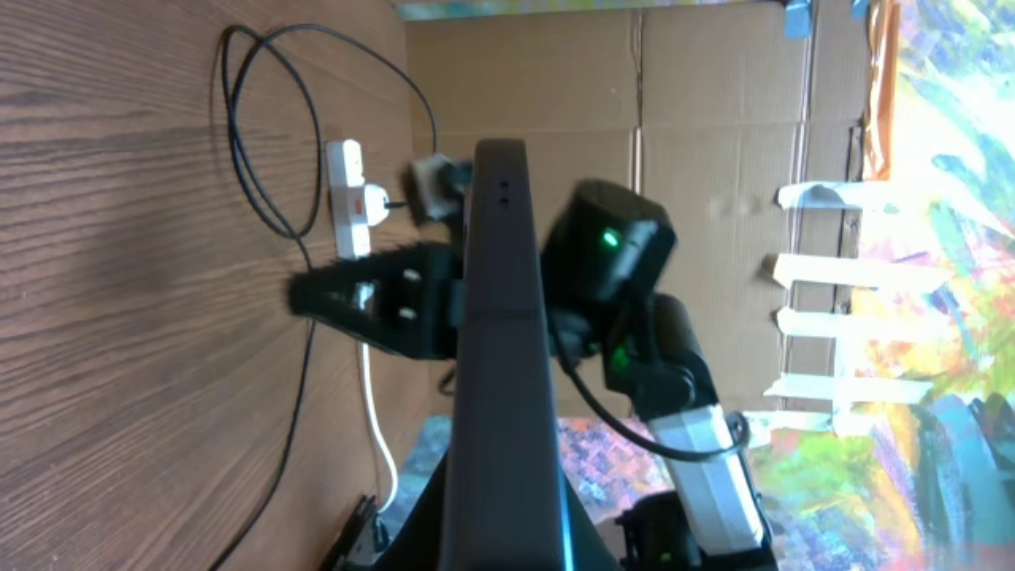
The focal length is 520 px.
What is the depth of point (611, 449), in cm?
113.5
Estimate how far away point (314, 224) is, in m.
0.601
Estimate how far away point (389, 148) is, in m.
0.871
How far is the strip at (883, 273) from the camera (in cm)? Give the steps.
Actual size ≈ 35.0 cm
Opposite edges: (774, 270), (950, 276)
Size in pixels = √((950 - 774)² + (276 - 270)²) = 176 px
Distance from the camera = focal length · actual size / size in pixels = 520 · 35.0 / 176 = 103.4 cm
